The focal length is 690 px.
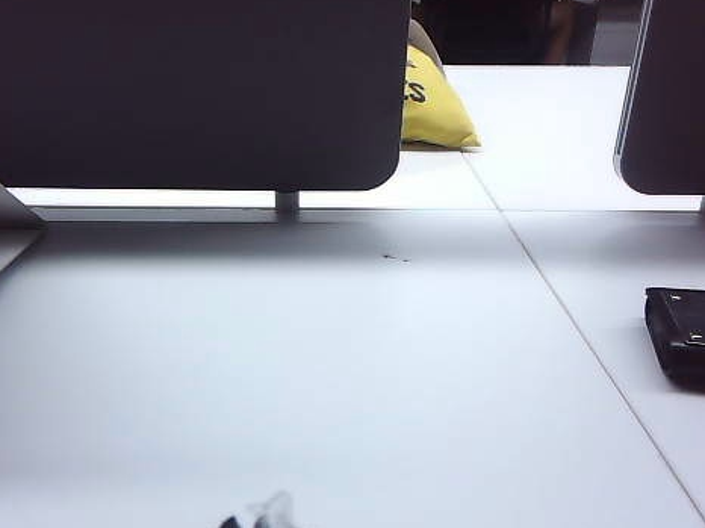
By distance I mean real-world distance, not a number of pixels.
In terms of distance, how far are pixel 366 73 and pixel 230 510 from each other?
0.392 metres

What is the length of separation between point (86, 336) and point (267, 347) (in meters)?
0.119

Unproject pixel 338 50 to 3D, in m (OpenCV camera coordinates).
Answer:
(-0.012, -0.179, 0.574)

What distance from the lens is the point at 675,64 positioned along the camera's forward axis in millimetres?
593

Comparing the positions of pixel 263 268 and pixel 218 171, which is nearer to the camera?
pixel 263 268

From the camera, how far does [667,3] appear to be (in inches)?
22.48

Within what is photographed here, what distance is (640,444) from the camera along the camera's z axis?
0.368 metres

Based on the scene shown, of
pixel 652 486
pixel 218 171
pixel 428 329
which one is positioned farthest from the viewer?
pixel 218 171

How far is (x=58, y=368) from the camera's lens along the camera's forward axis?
0.410 m

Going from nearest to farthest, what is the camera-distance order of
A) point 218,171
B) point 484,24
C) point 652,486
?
point 652,486
point 218,171
point 484,24

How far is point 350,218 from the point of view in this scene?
640mm

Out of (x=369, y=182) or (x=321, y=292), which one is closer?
(x=321, y=292)

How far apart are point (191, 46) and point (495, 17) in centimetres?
291.4

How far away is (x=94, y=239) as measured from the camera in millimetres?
581

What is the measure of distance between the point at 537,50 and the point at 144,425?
3.275 meters

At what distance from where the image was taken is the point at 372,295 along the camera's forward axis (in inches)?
19.84

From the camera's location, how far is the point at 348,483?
1.094 ft

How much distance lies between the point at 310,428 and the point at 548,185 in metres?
0.458

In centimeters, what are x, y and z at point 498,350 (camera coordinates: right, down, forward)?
(9.2, 5.5, 44.3)

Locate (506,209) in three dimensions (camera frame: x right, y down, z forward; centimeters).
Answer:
(14.6, -5.2, 66.7)

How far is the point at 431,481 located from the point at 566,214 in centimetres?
39.1

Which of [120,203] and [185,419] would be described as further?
[120,203]

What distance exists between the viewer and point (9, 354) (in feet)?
1.384
